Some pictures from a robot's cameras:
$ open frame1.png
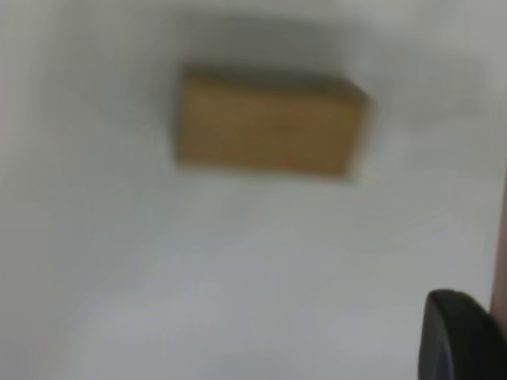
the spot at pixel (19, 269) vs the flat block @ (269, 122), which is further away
I think the spot at pixel (19, 269).
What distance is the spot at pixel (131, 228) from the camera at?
I'd estimate 25.3cm.
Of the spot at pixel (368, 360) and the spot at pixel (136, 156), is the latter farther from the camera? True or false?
false
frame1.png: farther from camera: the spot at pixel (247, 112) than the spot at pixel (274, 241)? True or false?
false
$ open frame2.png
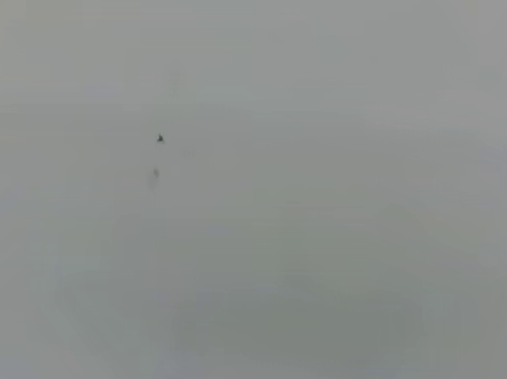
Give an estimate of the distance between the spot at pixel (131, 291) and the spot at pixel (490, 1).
Somewhere around 25.8cm.
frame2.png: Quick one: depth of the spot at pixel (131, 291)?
The spot at pixel (131, 291) sits about 52.7cm away.
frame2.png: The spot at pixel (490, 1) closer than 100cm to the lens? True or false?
true
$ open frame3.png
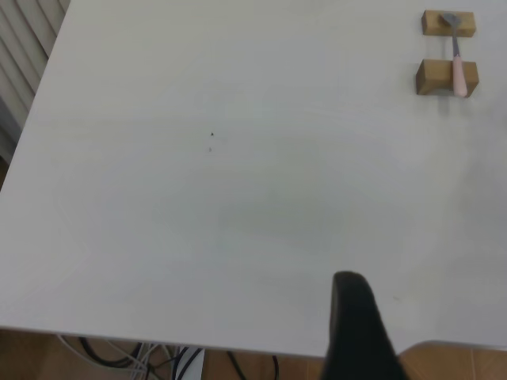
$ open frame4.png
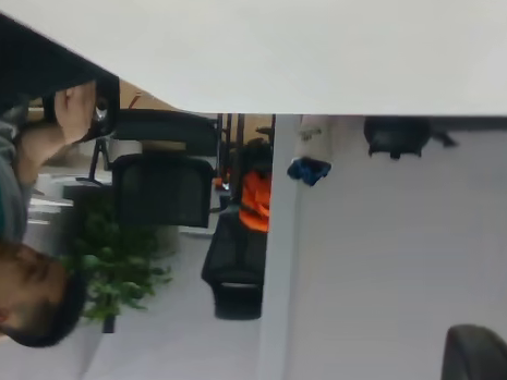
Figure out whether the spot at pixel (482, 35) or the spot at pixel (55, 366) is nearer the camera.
The spot at pixel (482, 35), I think.
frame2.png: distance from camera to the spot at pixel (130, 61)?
Roughly 59.8cm.
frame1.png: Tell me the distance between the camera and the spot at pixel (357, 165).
Around 25.0cm.
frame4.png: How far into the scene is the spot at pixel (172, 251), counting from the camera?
Maybe 454.2cm.
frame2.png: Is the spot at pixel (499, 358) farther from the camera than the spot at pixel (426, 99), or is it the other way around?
The spot at pixel (426, 99), by depth.
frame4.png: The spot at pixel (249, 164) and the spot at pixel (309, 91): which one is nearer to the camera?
The spot at pixel (309, 91) is closest.
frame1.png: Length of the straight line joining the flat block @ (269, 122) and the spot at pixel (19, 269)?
About 12.5cm, straight-line.
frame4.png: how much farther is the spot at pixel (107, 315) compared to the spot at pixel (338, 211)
I'd say 312.9cm.
